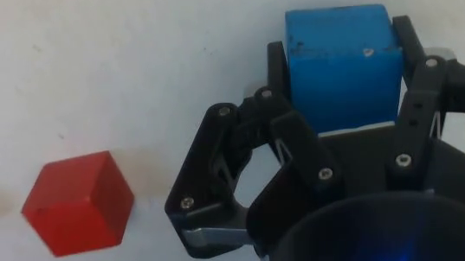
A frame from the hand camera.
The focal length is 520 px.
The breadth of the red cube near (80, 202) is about 77 mm.
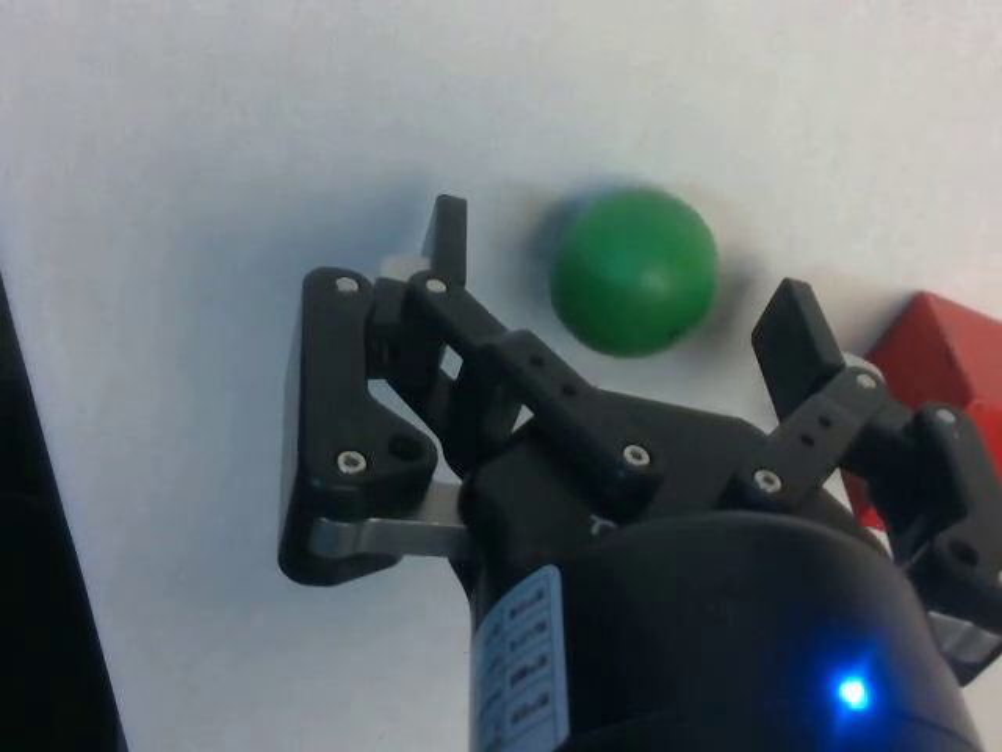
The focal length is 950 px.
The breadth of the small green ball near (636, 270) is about 41 mm.
